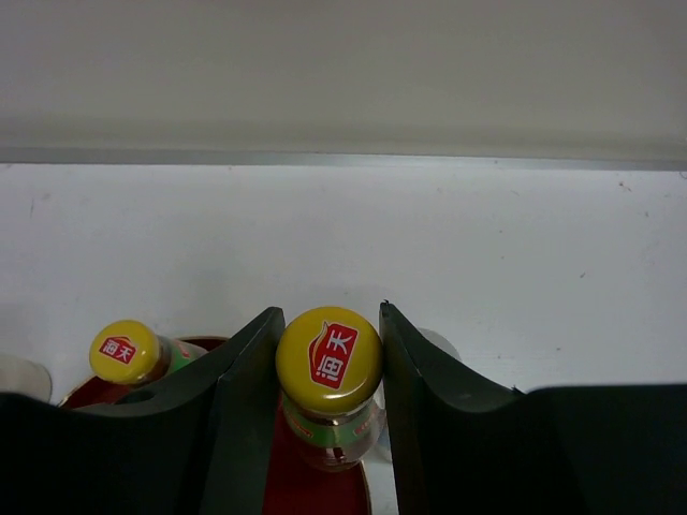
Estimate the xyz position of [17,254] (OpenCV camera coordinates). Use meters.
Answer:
(-0.358, -0.007, 0.455)

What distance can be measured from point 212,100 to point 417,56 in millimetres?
226

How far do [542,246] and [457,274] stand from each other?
0.344ft

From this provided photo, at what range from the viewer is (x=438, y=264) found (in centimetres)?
45.6

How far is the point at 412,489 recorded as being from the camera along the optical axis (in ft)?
0.234

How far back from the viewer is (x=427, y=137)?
20.22 inches

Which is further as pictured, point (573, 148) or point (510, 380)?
point (573, 148)

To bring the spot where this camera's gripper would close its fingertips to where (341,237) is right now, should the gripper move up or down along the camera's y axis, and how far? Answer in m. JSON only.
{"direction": "up", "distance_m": 0.045}

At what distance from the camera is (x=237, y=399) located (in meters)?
0.084

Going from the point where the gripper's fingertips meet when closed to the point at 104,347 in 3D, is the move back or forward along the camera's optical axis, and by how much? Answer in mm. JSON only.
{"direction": "forward", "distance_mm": 70}

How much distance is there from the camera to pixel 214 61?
0.417m

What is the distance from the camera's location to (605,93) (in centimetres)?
44.0

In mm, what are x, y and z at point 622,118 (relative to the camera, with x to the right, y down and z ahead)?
(313, -161, 472)

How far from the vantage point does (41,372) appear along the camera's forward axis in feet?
1.279

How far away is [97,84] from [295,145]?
0.223 m

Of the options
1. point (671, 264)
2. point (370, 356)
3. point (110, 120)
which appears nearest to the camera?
point (370, 356)

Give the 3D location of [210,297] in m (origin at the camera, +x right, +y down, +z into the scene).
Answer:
(-0.139, 0.038, 0.437)

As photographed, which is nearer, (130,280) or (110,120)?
(130,280)

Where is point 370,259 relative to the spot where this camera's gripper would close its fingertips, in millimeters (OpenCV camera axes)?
(32, -21, 308)

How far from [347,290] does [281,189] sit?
14.7 cm

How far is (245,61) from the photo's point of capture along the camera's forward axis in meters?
0.416

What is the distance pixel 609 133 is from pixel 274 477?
522mm

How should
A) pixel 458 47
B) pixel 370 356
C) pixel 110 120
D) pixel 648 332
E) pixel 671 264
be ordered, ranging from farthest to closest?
pixel 110 120 > pixel 671 264 > pixel 648 332 > pixel 458 47 > pixel 370 356

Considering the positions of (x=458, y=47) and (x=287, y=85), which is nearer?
(x=458, y=47)

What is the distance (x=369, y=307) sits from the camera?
434 millimetres

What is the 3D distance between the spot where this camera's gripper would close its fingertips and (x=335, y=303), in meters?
0.288

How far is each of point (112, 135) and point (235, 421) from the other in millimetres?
549
